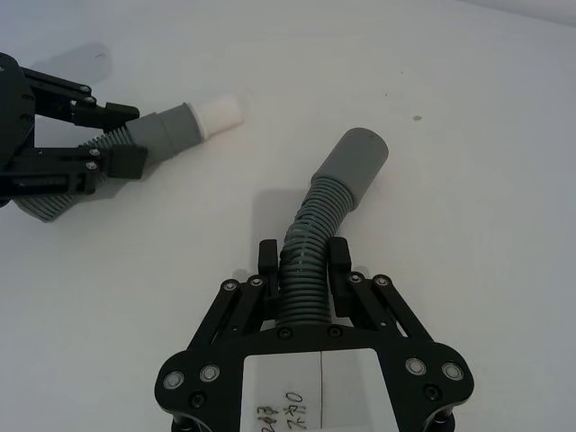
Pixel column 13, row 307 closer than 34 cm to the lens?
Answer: yes
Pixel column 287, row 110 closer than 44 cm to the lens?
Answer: yes
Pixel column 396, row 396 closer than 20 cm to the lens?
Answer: yes
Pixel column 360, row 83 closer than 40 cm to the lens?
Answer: yes
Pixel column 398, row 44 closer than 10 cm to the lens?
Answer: no
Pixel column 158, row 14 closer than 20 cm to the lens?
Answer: no
